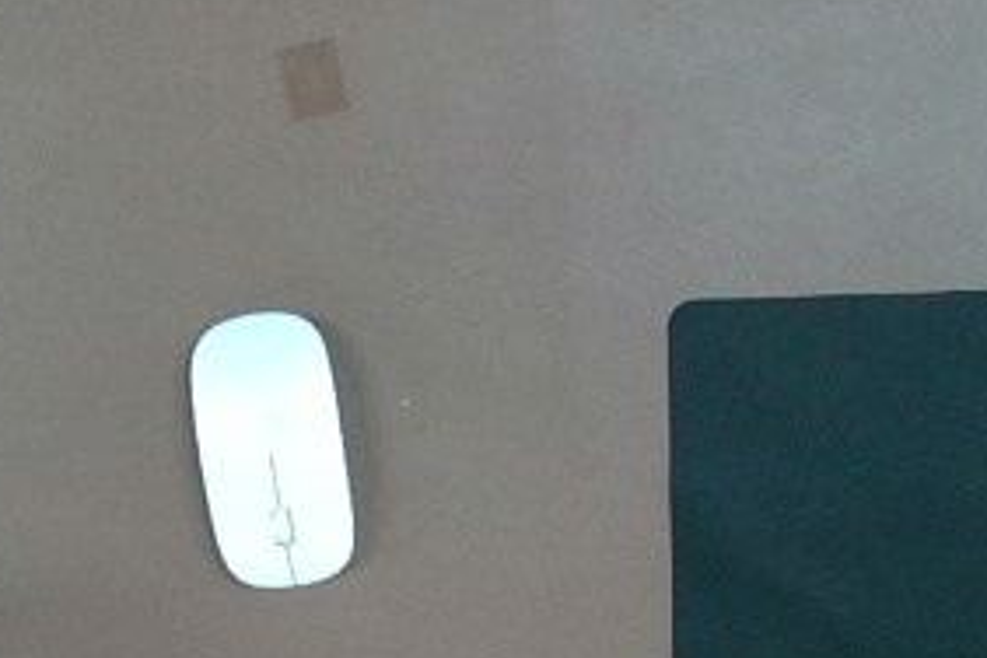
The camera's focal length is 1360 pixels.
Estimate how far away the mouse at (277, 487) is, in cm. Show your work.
True span ≈ 11.3 cm
Edge pixels: (249, 313), (294, 586)
Apparent span = sqrt((294 - 249)^2 + (586 - 313)^2) = 277 px
Distance from the camera = focal length * true span / apparent span = 1360 * 11.3 / 277 = 55.5 cm
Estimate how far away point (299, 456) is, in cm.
55.3
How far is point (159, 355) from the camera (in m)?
0.560
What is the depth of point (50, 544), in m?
0.568
